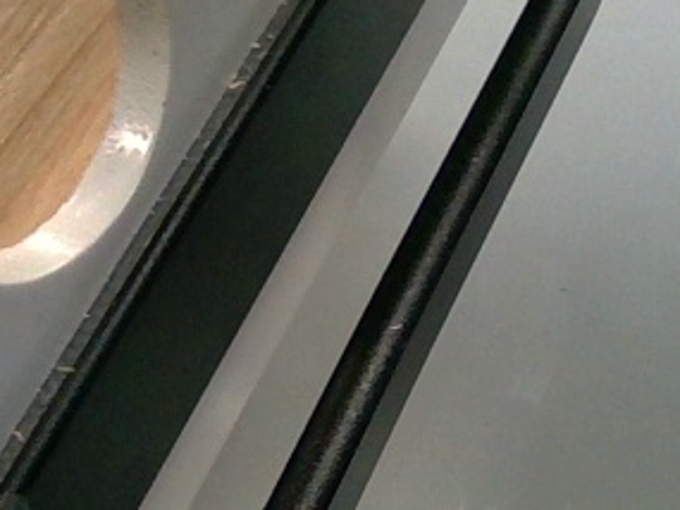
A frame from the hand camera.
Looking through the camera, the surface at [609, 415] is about 11in away.
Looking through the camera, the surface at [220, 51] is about 5in away.
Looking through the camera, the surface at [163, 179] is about 5in away.
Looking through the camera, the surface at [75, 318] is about 4in away.
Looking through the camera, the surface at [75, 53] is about 8in away.
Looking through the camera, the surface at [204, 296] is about 5in away.
